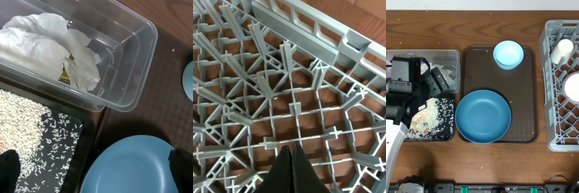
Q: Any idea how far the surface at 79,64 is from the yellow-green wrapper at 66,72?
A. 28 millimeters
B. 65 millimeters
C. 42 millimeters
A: A
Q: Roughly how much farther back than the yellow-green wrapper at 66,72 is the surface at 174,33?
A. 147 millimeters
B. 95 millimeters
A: A
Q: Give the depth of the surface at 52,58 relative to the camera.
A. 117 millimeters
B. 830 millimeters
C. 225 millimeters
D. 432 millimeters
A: C
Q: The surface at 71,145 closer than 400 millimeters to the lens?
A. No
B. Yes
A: B
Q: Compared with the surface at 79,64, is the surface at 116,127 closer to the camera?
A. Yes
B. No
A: B
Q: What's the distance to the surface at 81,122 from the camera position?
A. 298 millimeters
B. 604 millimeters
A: A
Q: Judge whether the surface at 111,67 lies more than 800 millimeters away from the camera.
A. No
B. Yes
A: A
